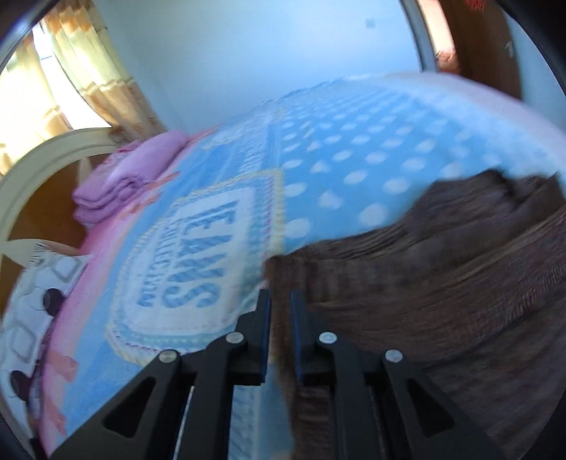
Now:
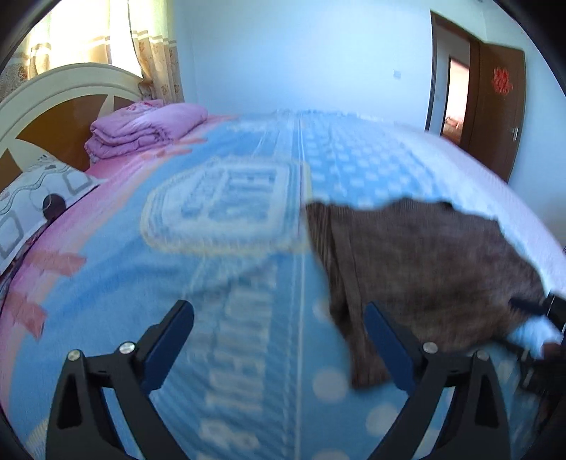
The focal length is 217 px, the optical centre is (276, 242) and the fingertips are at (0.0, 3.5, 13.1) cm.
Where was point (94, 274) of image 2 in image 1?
[83, 385]
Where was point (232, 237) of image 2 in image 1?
[180, 336]
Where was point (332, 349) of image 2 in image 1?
out of view
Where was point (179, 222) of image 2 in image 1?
[137, 314]
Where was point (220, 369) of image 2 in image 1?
out of view
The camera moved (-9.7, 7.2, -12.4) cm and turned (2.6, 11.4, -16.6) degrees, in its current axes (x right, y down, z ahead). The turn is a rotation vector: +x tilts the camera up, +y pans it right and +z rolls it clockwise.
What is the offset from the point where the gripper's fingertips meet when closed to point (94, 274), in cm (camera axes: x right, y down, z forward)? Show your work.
In image 1: (83, 385)
Lens distortion: too large to triangulate
Depth ~ 21.8 cm
Right of the camera ~ -25.0 cm
Down from the camera ~ 4.5 cm
From the fingertips = (right, down, depth) - fingertips = (-25.0, 4.5, 21.8) - (0.0, 3.5, 13.1) = (-25.0, 1.0, 8.7) cm
Between the fingers? no
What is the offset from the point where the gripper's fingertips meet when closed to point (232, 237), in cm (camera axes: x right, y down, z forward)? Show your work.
In image 1: (180, 336)
Lens distortion: too large to triangulate
Depth ~ 28.1 cm
Right of the camera = (x - centre x) * depth / focal length = (232 - 276) * 28.1 / 217 = -5.7 cm
Down from the camera = (y - centre y) * depth / focal length = (237 - 242) * 28.1 / 217 = -0.6 cm
From the fingertips = (right, down, depth) - fingertips = (-5.7, -0.6, 28.1) - (0.0, 3.5, 13.1) = (-5.7, -4.1, 15.0) cm
Between the fingers? no
